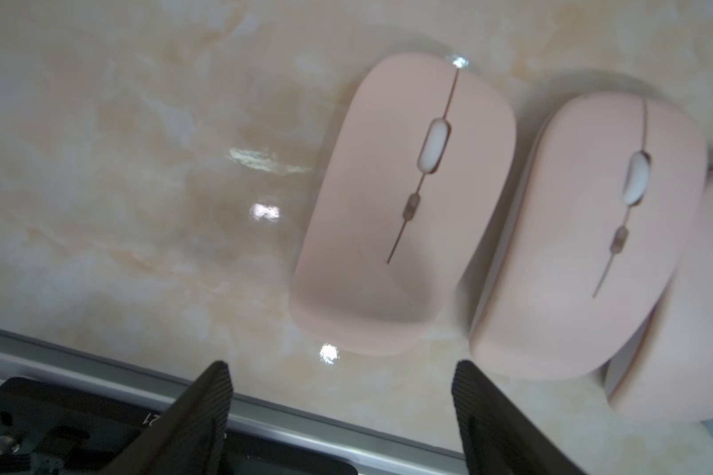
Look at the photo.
(1) Aligning with the end pink mouse @ column 405, row 209. Lateral correction? Vertical correction in inches? Round it.
Solution: 1 inch right and 2 inches up, then it's aligned.
(2) Estimate how much forward motion is left before the fingertips draw level with the end pink mouse @ column 405, row 209. Measure in inches. Round it.
Solution: Around 1 inch forward.
